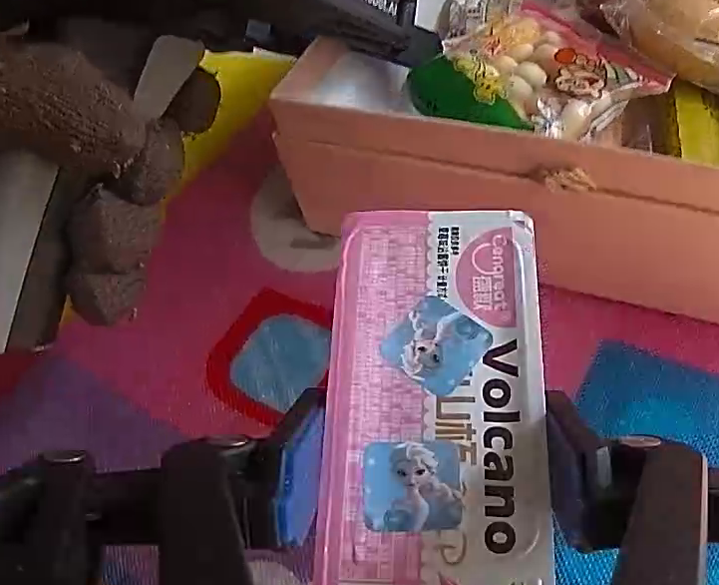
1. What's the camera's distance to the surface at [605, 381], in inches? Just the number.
9.3
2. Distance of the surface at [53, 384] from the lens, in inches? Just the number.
11.2
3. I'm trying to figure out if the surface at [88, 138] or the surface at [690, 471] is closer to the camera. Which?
surface at [690, 471]
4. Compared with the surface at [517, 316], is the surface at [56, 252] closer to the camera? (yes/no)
No
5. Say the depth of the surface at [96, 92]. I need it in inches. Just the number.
7.4
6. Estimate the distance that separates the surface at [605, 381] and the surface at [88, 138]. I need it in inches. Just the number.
6.9
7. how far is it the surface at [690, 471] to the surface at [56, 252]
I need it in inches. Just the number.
7.4
